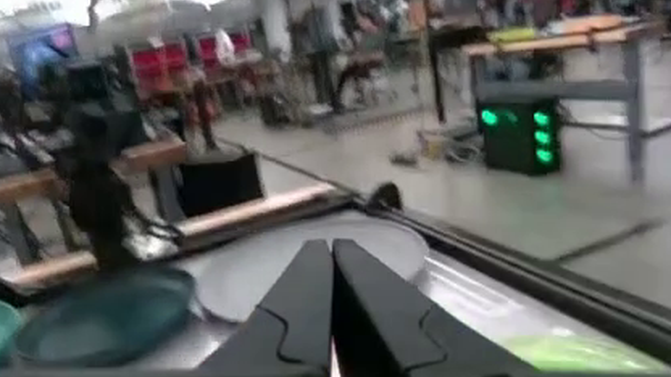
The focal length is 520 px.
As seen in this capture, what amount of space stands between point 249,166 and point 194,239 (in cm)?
203.1

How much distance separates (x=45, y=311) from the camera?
22.32 inches

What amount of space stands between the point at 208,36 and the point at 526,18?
2.74 meters

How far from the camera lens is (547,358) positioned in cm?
40.7

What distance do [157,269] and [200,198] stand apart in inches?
84.44

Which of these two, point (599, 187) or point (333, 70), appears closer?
point (599, 187)

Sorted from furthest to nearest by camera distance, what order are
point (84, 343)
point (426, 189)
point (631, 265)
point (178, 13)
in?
point (178, 13)
point (426, 189)
point (631, 265)
point (84, 343)

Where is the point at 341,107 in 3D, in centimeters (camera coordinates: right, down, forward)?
(3.9, -82.7, 536.4)

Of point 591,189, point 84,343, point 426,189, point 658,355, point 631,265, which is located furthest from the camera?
point 426,189

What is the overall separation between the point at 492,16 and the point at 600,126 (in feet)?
3.58

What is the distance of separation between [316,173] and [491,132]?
131.3 centimetres

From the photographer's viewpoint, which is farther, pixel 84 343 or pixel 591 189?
pixel 591 189

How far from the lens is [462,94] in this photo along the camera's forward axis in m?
4.87

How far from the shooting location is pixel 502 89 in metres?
3.65

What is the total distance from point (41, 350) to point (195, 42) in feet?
15.42

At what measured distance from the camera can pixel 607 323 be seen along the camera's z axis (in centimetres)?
43.6

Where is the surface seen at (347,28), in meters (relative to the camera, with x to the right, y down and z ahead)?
(0.101, -1.563, 5.143)

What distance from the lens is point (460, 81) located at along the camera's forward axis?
483.9 centimetres

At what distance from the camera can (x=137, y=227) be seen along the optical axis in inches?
28.76

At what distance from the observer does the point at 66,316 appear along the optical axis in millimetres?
571

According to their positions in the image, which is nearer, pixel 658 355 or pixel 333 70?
pixel 658 355

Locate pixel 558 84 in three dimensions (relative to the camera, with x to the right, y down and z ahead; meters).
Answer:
(1.397, -0.660, 3.492)

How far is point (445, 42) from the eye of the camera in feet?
13.09
